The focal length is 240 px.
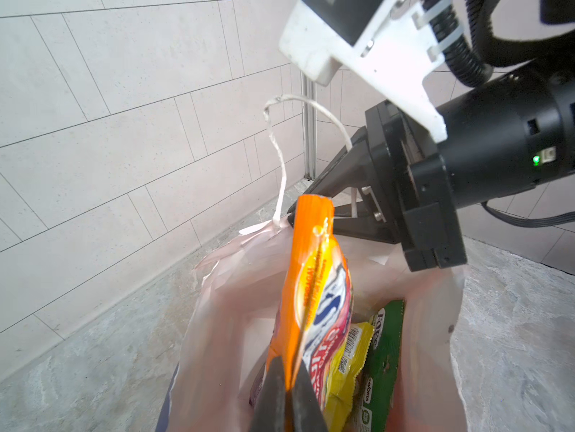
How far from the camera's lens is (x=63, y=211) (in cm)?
42.9

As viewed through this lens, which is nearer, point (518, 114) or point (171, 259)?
point (518, 114)

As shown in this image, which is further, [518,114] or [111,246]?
[111,246]

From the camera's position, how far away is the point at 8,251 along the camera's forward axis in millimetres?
389

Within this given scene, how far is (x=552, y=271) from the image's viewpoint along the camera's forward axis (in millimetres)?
484

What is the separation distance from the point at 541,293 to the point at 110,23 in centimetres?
87.8

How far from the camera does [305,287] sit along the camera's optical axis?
0.289ft

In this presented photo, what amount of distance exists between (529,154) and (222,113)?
591mm

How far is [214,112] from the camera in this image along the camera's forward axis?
0.586 meters

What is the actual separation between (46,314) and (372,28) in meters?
0.665

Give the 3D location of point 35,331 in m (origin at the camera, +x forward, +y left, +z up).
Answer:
(0.444, 0.490, -0.208)

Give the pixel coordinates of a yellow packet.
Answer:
(350, 359)

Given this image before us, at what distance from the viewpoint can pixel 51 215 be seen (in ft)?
1.366

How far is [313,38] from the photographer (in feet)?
0.370

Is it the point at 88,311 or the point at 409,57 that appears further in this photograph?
the point at 88,311

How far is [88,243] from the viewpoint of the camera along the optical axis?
0.471 metres

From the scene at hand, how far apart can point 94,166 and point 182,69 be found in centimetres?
24.7

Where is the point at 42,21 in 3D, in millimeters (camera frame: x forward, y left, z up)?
(351, 351, 260)
